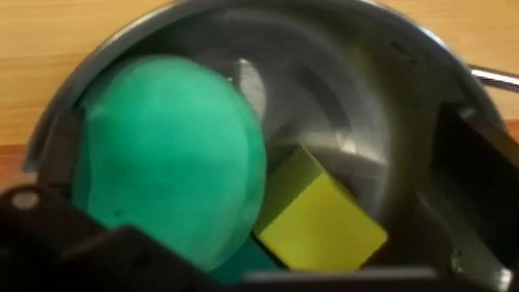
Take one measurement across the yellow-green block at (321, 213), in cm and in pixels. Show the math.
Actual size ≈ 3.1 cm
Edge pixels: (278, 258), (346, 189)
Size in the image = sqrt((346 - 278)^2 + (258 - 189)^2) = 97 px
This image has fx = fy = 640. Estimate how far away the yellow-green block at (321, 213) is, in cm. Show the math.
Distance from the camera = focal length * actual size / size in the image = 640 * 3.1 / 97 = 20.5 cm
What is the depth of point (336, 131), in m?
0.221
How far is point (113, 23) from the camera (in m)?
0.223
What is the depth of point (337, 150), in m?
0.221
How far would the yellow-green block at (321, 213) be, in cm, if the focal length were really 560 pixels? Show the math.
Distance from the camera = focal length * actual size / size in the image = 560 * 3.1 / 97 = 17.9 cm
